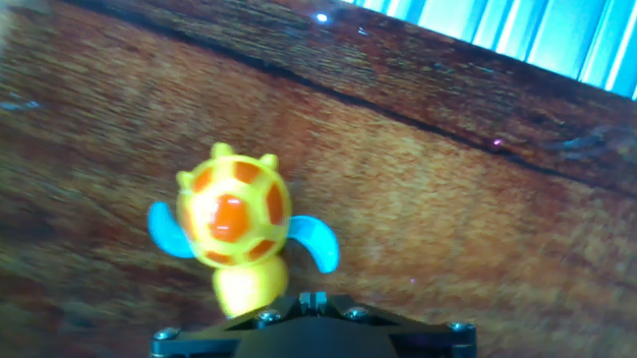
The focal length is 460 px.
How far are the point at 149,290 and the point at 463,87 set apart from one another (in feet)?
0.845

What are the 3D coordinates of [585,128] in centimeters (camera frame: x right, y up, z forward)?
(18.2, 3.4, 31.4)

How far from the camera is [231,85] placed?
31.8cm

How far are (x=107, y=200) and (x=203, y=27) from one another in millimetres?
137

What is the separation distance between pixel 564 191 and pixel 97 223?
0.321 m

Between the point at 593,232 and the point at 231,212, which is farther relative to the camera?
the point at 593,232

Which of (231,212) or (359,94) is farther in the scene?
(359,94)

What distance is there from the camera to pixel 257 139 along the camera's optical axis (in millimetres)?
318

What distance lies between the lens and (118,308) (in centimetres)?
32.1

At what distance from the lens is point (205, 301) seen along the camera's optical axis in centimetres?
32.0

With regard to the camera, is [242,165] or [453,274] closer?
[242,165]

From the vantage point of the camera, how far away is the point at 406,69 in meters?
0.314

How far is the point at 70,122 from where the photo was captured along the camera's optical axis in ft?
1.051

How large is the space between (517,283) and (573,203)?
6.6 cm

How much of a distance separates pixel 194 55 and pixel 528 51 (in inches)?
9.02

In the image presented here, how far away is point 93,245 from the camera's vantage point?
1.053 ft

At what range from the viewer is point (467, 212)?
0.315m

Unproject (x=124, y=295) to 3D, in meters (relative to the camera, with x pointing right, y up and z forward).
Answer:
(-0.134, -0.080, 0.321)

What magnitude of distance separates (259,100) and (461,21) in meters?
0.149

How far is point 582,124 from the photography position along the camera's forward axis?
314mm

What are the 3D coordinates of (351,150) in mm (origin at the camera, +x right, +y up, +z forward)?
(23, 20, 317)
